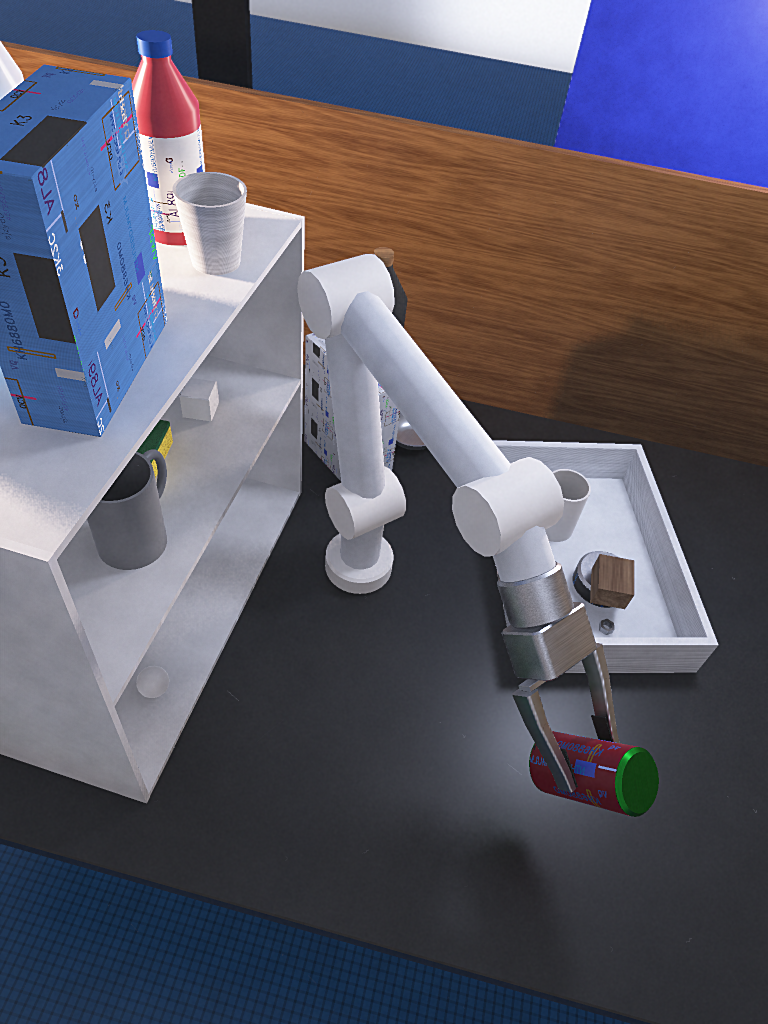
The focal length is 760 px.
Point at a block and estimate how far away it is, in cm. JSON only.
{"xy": [199, 399], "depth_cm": 94.1}
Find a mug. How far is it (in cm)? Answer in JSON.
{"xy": [133, 518], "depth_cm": 75.5}
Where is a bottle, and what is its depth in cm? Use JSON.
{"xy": [165, 131], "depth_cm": 71.8}
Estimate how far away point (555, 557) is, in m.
1.18
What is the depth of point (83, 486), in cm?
57.9
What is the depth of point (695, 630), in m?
1.05
